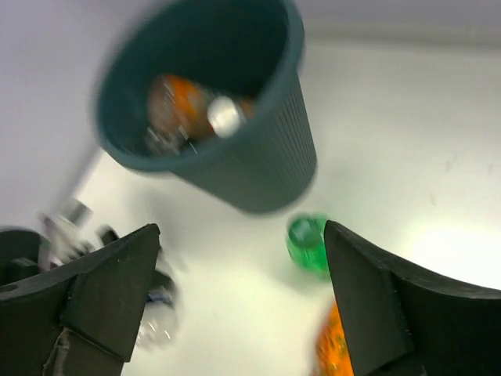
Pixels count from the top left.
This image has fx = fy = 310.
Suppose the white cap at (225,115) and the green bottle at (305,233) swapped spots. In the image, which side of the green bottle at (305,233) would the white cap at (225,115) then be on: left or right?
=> right
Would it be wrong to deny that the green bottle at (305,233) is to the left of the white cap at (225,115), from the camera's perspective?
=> no
